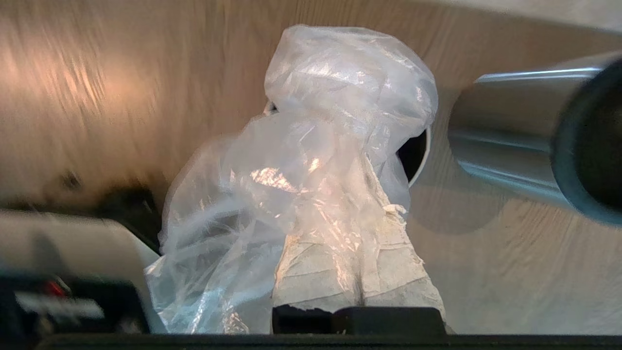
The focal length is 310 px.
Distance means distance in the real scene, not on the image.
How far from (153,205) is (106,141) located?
179 mm

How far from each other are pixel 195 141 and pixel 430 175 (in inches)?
20.39

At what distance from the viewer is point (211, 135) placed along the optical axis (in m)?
0.681

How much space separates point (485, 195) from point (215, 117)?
24.16 inches

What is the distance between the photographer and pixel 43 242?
1.585 ft

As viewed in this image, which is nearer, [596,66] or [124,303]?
[596,66]

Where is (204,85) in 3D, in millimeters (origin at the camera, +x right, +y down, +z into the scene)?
(-225, -194, 663)

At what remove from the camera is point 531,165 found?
42.5 centimetres

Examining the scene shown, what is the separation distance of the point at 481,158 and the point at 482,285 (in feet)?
1.170

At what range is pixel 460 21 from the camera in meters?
0.615

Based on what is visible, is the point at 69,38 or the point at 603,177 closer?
the point at 603,177

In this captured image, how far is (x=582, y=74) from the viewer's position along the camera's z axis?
0.372 meters

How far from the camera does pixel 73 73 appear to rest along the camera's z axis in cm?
67.4

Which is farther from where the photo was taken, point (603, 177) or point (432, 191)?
point (432, 191)

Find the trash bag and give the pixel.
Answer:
(340, 97)

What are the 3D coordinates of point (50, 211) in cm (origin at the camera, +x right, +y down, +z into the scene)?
(-40.2, 5.2, 48.3)

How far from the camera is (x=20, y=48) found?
0.669 metres

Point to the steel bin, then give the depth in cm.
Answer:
(505, 141), 48.1 cm

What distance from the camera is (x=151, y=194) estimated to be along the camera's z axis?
0.721 metres
